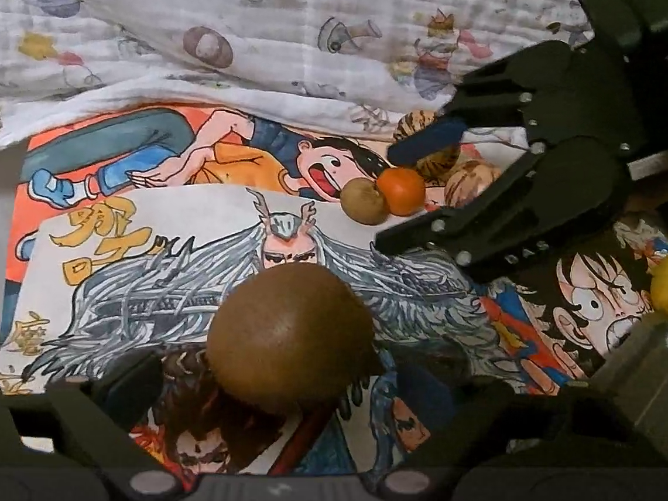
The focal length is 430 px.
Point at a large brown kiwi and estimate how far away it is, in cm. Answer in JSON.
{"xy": [291, 337], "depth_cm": 14.0}
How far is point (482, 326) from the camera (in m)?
0.22
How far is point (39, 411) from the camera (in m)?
0.08
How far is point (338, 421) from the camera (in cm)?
17.4
